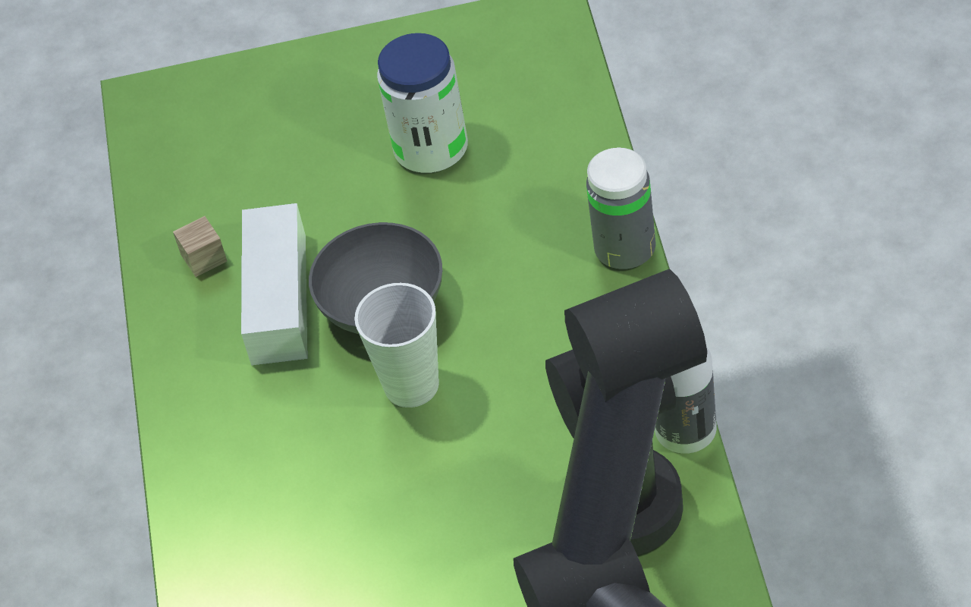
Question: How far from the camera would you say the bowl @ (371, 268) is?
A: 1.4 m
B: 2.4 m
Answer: B

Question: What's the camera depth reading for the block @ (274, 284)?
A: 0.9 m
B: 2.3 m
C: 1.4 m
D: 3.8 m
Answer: B

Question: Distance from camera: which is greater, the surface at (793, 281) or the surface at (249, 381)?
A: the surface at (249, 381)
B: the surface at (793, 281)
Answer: B

